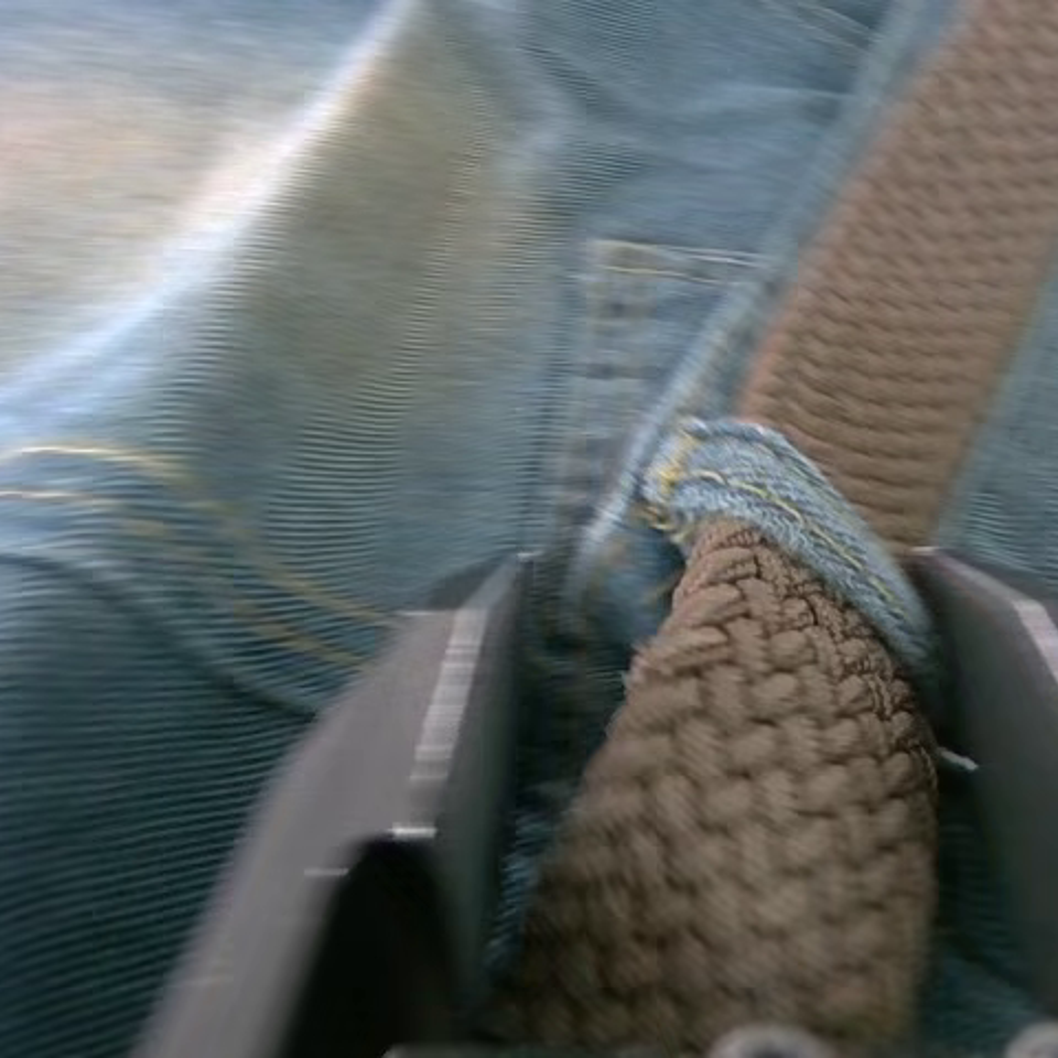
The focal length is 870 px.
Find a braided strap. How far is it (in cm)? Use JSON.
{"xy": [741, 869], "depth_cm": 6.7}
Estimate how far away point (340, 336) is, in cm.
10.8
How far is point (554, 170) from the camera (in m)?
0.133
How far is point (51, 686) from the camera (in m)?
0.075
